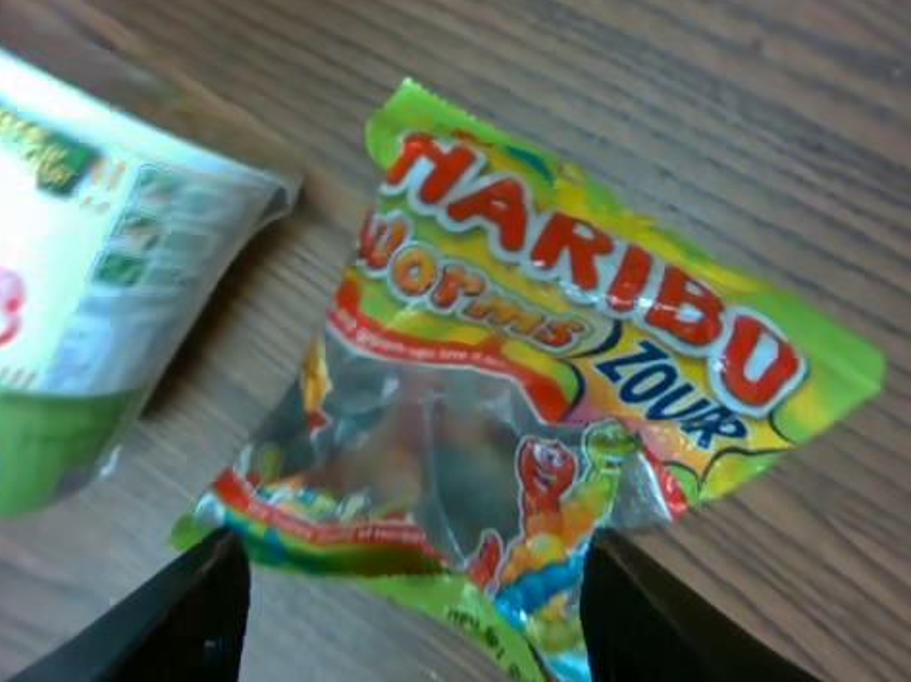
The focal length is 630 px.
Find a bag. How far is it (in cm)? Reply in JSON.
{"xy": [553, 395], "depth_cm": 15.5}
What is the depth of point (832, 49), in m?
0.182
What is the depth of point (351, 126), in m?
0.194
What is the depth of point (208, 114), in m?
0.197
